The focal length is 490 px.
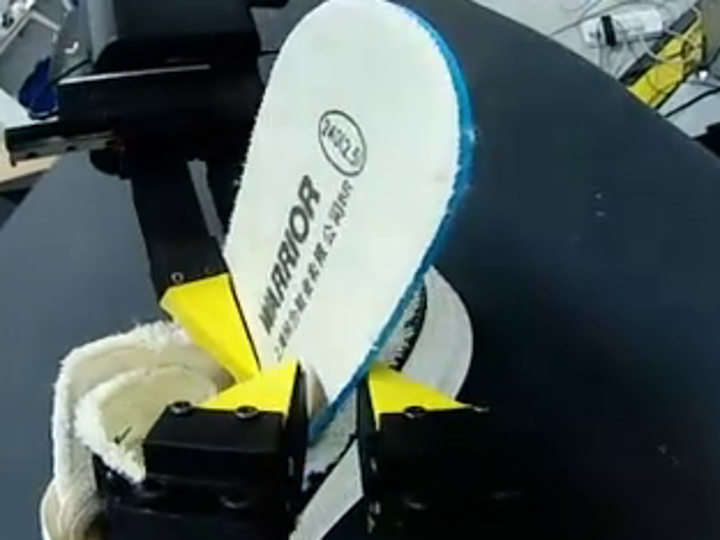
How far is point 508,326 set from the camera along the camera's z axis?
0.189 meters

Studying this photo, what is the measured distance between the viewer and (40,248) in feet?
1.482

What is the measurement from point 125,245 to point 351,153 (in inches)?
12.72

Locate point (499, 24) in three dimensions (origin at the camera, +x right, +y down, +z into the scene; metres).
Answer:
(0.085, -0.142, 0.254)

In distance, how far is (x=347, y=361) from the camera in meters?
0.098

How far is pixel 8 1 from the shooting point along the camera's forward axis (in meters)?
3.055

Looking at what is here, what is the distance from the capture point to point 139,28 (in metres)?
0.137

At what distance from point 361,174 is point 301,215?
0.072ft

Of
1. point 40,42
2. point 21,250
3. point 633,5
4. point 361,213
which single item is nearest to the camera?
point 361,213

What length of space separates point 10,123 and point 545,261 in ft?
11.935

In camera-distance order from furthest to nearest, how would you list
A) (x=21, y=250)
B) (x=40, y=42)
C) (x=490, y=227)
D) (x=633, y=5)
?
(x=40, y=42) > (x=633, y=5) > (x=21, y=250) > (x=490, y=227)

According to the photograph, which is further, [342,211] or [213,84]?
[213,84]

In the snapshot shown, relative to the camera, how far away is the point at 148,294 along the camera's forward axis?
1.019ft

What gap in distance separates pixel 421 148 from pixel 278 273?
2.07 inches

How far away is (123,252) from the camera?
352 mm

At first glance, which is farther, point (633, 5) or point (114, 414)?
point (633, 5)

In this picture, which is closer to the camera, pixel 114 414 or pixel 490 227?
pixel 114 414

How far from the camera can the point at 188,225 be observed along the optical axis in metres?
0.153

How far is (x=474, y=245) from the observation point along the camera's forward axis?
21.0 centimetres

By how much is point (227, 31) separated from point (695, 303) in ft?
0.659

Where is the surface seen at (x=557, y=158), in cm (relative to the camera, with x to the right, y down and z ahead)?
(9.0, -4.8, 20.5)

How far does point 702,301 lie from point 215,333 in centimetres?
17.2

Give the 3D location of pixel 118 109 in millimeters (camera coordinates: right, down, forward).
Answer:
(-80, -51, 141)
